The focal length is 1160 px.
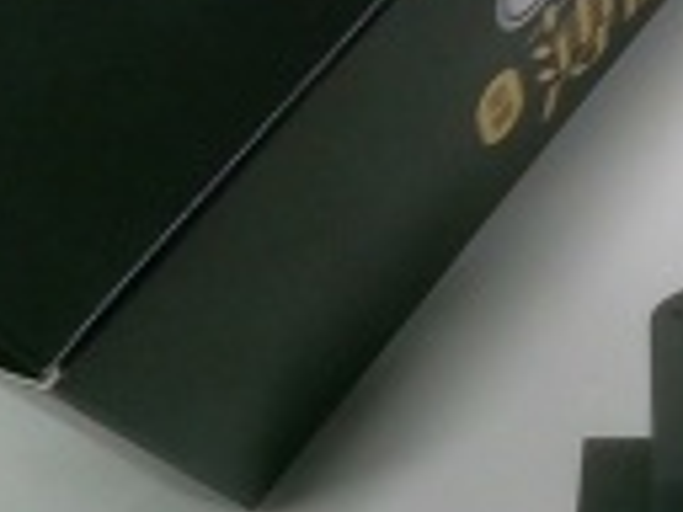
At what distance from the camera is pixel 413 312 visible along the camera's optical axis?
6.40 inches

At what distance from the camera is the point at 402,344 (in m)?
0.161

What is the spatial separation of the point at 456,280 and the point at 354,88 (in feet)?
0.162

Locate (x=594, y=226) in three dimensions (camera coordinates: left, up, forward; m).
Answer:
(-0.036, 0.004, 0.161)

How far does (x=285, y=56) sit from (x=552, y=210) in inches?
2.35

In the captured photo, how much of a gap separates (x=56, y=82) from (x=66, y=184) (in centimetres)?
1.1

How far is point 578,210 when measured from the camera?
16.2cm

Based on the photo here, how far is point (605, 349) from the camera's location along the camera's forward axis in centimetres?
15.4

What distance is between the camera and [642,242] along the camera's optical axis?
158 mm

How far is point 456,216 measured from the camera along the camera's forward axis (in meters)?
0.156

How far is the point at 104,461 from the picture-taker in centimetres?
16.6

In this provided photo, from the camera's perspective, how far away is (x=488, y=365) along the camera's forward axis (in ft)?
0.515

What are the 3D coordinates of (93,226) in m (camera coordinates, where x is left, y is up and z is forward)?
(0.021, 0.003, 0.113)

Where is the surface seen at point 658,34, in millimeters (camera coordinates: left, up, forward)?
(-47, 34, 170)

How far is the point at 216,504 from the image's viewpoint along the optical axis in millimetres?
159
